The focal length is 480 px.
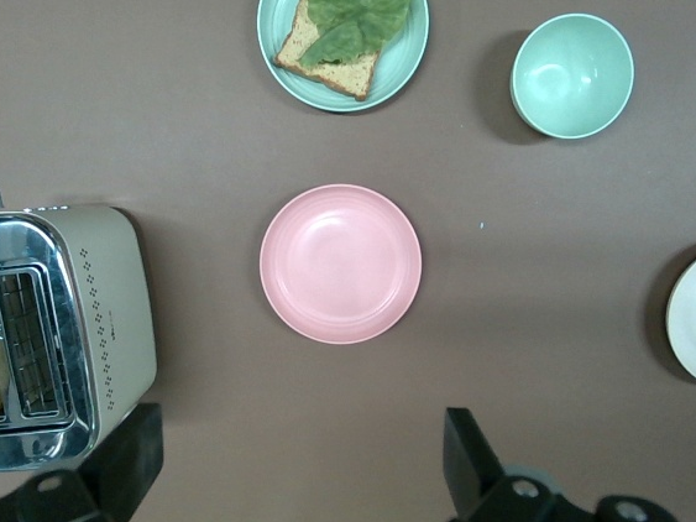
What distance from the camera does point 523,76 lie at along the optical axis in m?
0.570

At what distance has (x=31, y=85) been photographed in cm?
57.2

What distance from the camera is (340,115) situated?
58.8 centimetres

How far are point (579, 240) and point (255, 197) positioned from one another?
0.414 m

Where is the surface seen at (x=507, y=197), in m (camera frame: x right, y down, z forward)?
(0.200, -0.080, 0.605)

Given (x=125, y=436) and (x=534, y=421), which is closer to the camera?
(x=125, y=436)

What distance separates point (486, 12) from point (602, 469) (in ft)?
2.013

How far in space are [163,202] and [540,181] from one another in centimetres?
47.5

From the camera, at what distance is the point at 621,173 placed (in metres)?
0.604

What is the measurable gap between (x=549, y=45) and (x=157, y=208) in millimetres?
514

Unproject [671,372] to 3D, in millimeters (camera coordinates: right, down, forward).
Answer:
(426, 147, 641)

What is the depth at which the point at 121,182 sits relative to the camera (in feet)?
1.941

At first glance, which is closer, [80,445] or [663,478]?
[80,445]

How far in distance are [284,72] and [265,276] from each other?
9.80 inches

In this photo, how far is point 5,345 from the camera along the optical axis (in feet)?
1.477

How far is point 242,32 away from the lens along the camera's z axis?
57.0 cm

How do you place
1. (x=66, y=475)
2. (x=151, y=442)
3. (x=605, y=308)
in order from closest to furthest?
(x=66, y=475)
(x=151, y=442)
(x=605, y=308)

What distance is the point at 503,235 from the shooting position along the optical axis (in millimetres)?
612

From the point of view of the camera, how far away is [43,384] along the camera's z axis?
47.2 centimetres

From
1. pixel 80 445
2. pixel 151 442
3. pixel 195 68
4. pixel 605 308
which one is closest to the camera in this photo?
pixel 151 442

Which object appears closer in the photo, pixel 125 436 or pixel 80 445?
pixel 125 436

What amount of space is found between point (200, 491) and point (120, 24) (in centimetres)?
61.5

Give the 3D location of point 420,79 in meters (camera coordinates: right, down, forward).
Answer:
(0.089, -0.222, 0.583)
